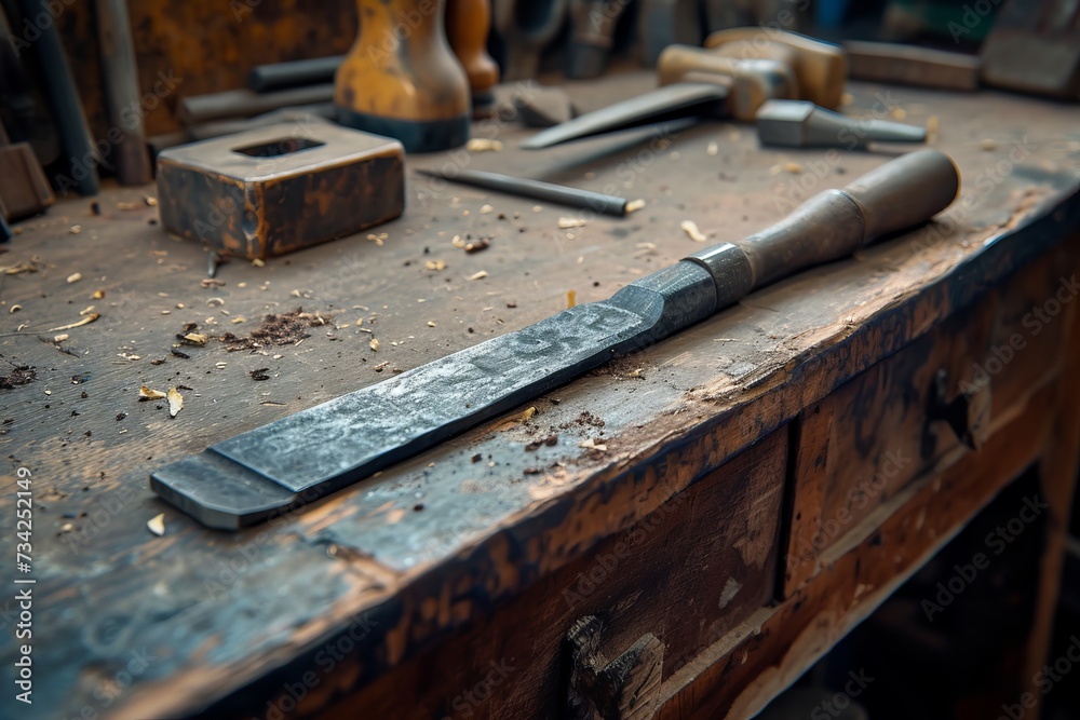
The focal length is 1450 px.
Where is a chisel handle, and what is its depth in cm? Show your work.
Position in the image: (836, 223)
Opposite edges: (713, 277), (957, 170)
Size in the image = sqrt((957 - 713)^2 + (277 - 170)^2) = 266 px
Actual size: about 11.3 cm
Distance = focal length * actual size / size in the image = 1450 * 11.3 / 266 = 61.6 cm
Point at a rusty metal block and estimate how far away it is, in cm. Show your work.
Position in the image: (281, 188)
Opposite edges: (158, 199), (404, 177)
Size in the image = sqrt((404 - 158)^2 + (199 - 177)^2) = 247 px
Actual size: about 10.9 cm
Distance = focal length * actual size / size in the image = 1450 * 10.9 / 247 = 64.0 cm
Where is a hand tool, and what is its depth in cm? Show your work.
Position in the image: (534, 355)
Opposite edges: (177, 506), (955, 172)
Size in the image = sqrt((955 - 177)^2 + (506 - 172)^2) = 847 px
Actual size: about 29.6 cm
Distance = focal length * actual size / size in the image = 1450 * 29.6 / 847 = 50.7 cm
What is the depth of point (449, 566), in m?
0.43
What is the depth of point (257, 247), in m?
0.62
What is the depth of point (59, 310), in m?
0.58
